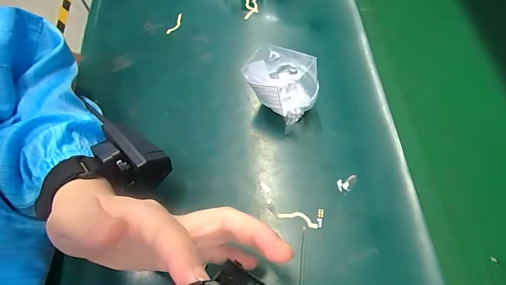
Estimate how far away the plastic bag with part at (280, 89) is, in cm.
32.2
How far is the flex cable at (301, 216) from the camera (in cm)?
28.9
